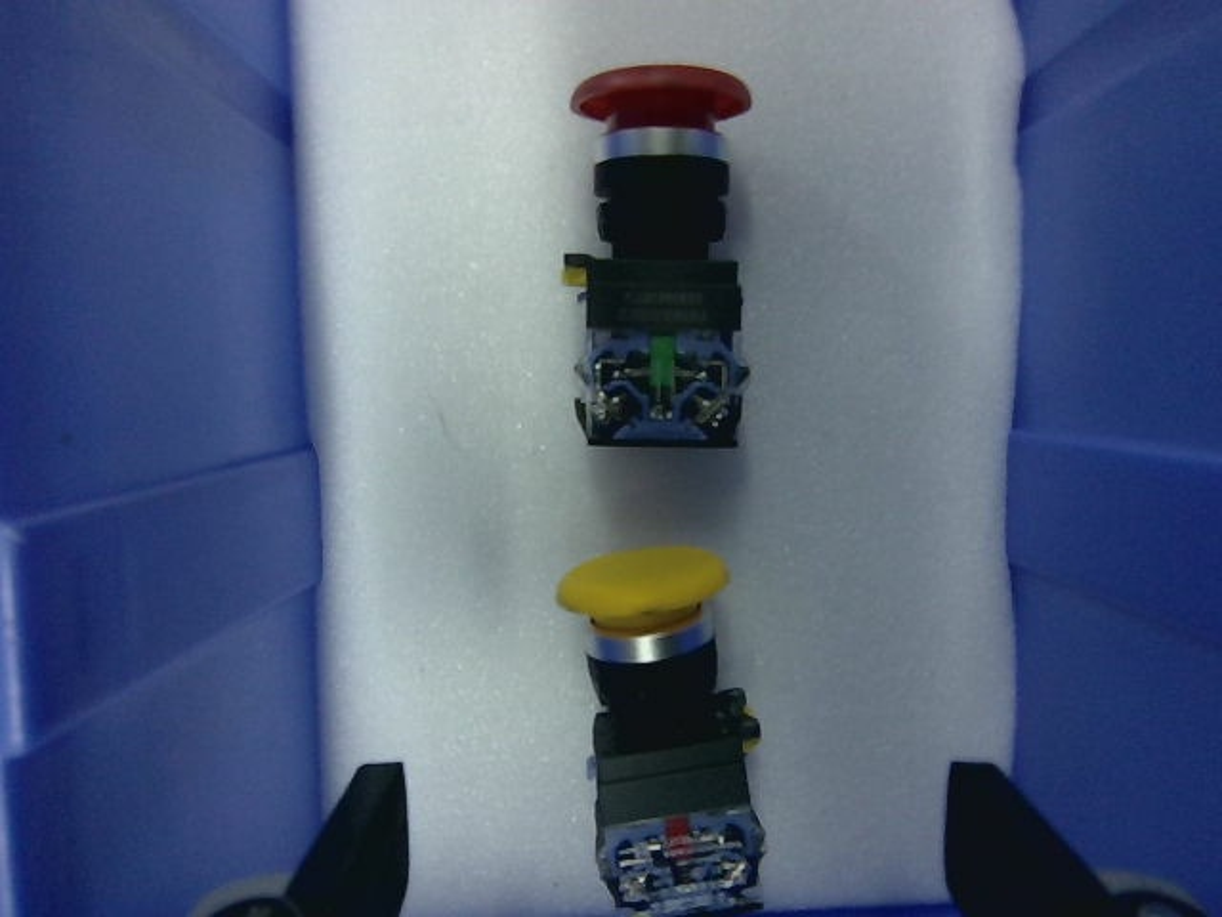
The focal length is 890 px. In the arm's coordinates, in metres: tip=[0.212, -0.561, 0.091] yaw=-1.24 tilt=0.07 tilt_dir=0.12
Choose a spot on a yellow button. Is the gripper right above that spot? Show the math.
Yellow button: at (634, 591)
Where the gripper would land: (672, 721)
Offset right in the image ~ -0.007 m
Offset up in the image ~ 0.028 m
Image right, in the arm's axes = (cos(yaw), sin(yaw)) = (cos(-1.24), sin(-1.24)) = (0.325, -0.946)
Image up, in the arm's axes = (-sin(yaw), cos(yaw)) = (0.946, 0.325)
Move = offset right * image right + offset up * image up = -0.007 * (0.325, -0.946) + 0.028 * (0.946, 0.325) = (0.024, 0.016) m
New position = tip + move = (0.212, -0.561) + (0.024, 0.016) = (0.236, -0.545) m
Length of the move = sqrt(0.024**2 + 0.016**2) = 0.029 m
Lined up (within 0.02 m)? 0.029 >= 0.02, so no
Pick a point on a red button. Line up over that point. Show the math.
Red button: at (655, 94)
Where the gripper would land: (672, 721)
Offset right in the image ~ -0.002 m
Offset up in the image ~ 0.130 m
Image right, in the arm's axes = (cos(yaw), sin(yaw)) = (cos(-1.24), sin(-1.24)) = (0.325, -0.946)
Image up, in the arm's axes = (-sin(yaw), cos(yaw)) = (0.946, 0.325)
Move = offset right * image right + offset up * image up = -0.002 * (0.325, -0.946) + 0.130 * (0.946, 0.325) = (0.122, 0.044) m
New position = tip + move = (0.212, -0.561) + (0.122, 0.044) = (0.334, -0.517) m
Length of the move = sqrt(0.122**2 + 0.044**2) = 0.130 m
Lined up to begin with (within 0.02 m)? 0.130 >= 0.02, so no
